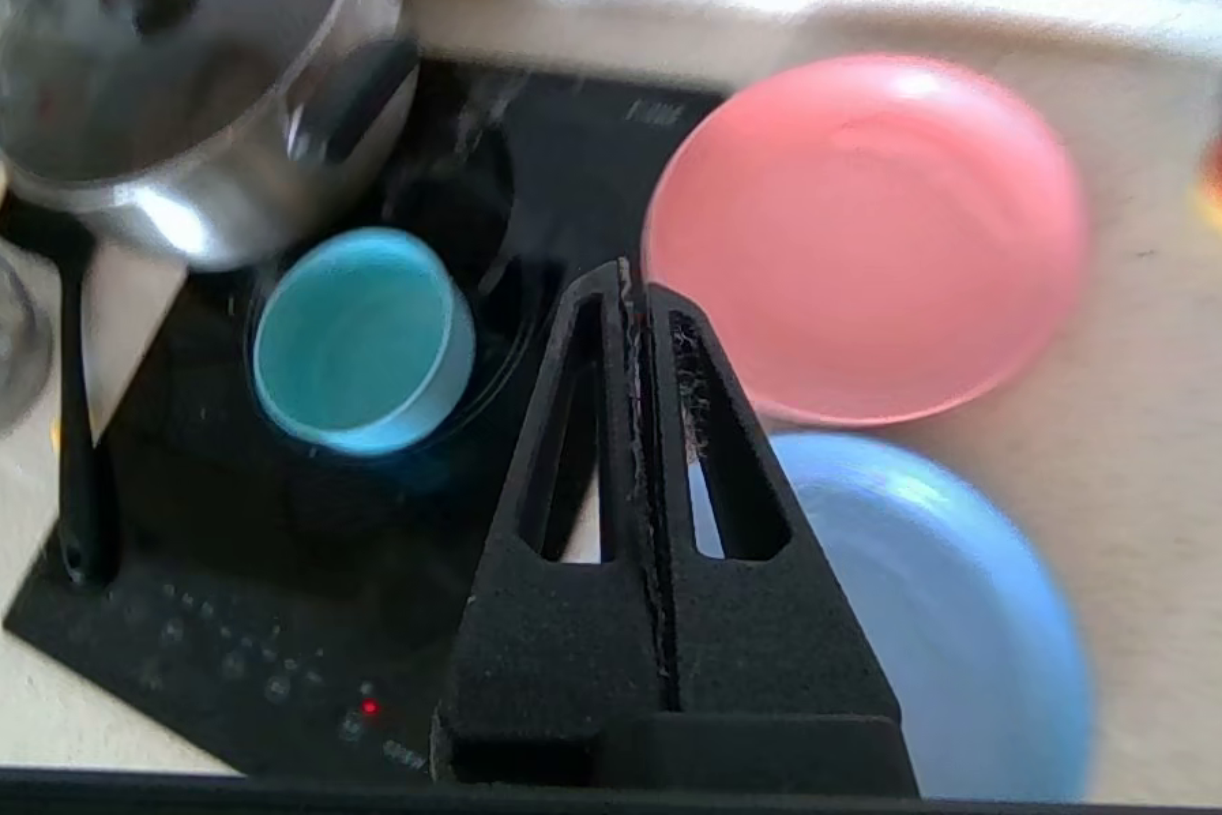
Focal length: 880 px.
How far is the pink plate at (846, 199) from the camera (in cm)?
44.5
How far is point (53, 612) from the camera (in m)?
0.50
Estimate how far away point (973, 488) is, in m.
0.38
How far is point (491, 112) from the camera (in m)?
0.54
